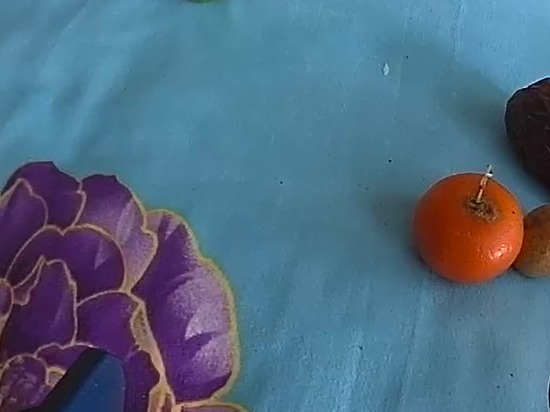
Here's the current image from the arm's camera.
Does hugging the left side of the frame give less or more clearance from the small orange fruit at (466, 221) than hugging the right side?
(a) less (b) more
b
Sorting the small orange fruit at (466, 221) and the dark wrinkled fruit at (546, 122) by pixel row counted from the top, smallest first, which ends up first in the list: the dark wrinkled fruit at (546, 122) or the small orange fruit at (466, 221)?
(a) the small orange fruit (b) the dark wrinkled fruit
b
